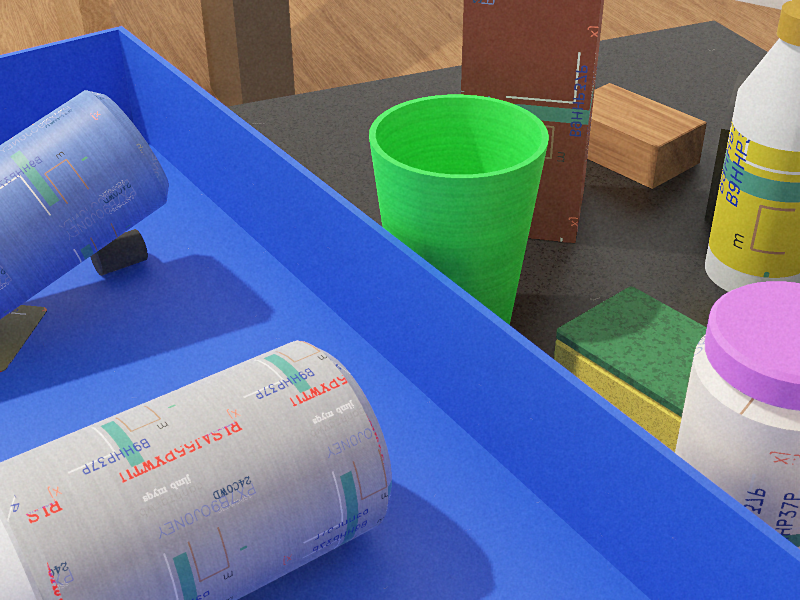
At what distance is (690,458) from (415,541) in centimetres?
11.7

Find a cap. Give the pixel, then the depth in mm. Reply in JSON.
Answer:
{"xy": [120, 253], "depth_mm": 602}

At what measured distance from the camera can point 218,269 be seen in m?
0.61

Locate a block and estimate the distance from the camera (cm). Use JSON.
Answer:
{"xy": [642, 137], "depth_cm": 67.9}

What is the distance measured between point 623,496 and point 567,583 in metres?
0.04

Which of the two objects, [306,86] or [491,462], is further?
[306,86]

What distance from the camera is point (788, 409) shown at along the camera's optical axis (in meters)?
0.37

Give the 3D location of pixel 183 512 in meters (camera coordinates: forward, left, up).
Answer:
(0.373, 0.073, -0.072)

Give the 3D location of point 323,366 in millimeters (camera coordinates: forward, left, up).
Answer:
(416, 29, -25)

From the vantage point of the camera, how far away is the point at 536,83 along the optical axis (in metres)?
0.58

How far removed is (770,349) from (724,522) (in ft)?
0.20

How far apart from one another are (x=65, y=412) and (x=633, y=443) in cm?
26.9

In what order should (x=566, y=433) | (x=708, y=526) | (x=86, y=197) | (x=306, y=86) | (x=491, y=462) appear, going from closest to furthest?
(x=708, y=526)
(x=566, y=433)
(x=491, y=462)
(x=86, y=197)
(x=306, y=86)

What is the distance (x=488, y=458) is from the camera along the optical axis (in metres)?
0.49

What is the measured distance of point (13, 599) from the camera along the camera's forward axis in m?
0.35

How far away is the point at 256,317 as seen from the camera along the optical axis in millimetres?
577

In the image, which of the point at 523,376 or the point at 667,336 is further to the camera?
the point at 667,336

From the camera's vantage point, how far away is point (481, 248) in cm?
50.6

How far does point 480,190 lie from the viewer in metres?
0.48
